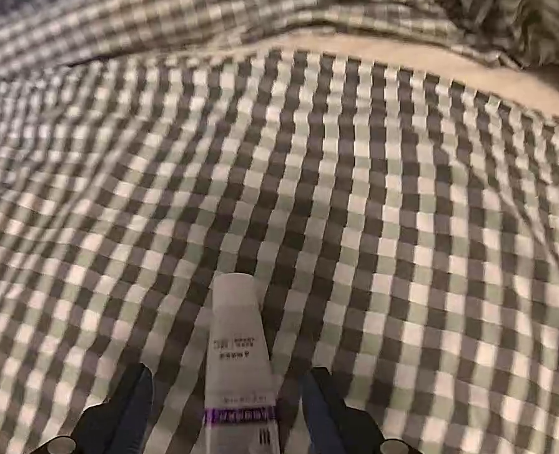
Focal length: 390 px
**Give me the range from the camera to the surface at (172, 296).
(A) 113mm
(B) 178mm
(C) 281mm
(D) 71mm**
B

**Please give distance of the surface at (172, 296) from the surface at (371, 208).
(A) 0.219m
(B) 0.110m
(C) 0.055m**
B

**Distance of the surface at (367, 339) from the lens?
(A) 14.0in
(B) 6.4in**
B

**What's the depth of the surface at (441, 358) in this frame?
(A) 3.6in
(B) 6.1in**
B

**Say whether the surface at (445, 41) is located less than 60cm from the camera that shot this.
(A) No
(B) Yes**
B

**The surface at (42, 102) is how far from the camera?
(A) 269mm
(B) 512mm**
A

